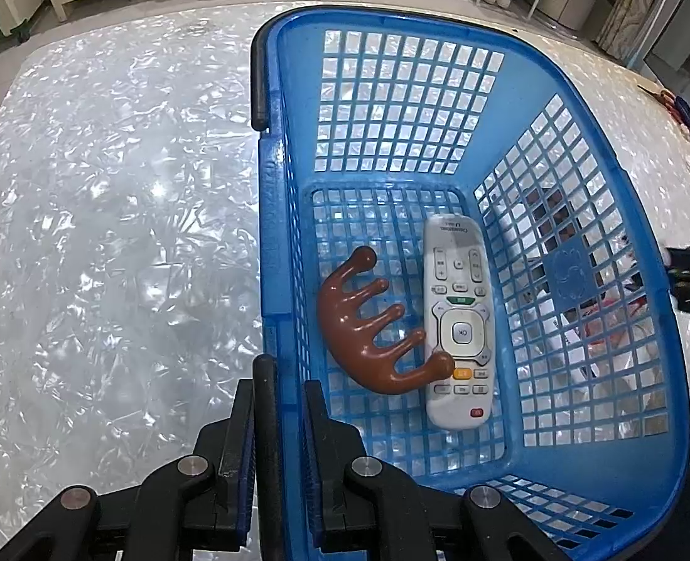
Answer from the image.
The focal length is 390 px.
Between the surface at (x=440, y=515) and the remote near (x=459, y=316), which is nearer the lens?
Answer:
surface at (x=440, y=515)
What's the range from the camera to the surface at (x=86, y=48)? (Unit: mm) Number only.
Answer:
337
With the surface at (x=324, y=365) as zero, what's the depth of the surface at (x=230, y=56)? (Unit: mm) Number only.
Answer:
111
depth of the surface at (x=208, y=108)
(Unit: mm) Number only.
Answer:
313
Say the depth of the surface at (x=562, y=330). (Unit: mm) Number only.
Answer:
209
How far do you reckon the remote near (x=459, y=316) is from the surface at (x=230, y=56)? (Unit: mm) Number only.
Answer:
337
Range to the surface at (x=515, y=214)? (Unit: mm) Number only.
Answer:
258
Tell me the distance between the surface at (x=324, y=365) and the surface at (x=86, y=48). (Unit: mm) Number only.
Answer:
469
